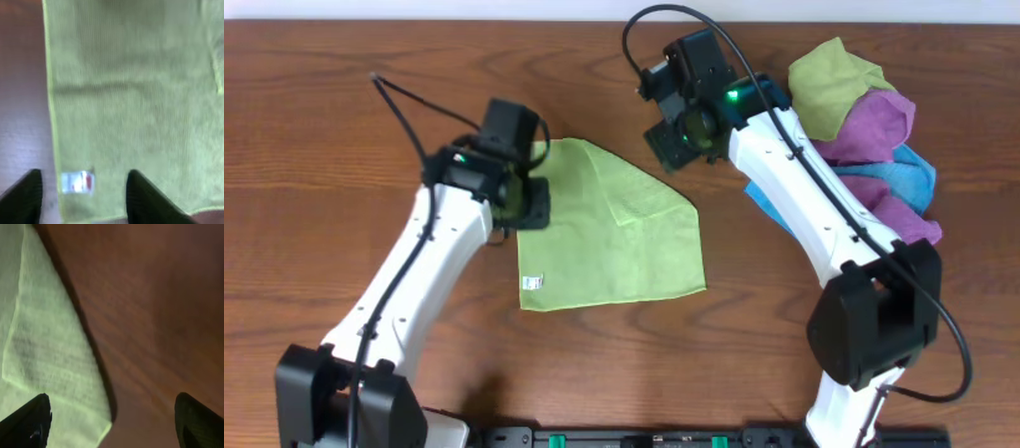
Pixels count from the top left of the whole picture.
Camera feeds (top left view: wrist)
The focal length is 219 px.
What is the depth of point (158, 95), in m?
0.216
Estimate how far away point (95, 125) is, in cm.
22.0
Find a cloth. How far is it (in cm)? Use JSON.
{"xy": [148, 82], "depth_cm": 21.3}
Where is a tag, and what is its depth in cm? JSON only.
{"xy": [77, 182], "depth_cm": 23.1}
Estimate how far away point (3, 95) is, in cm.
21.2
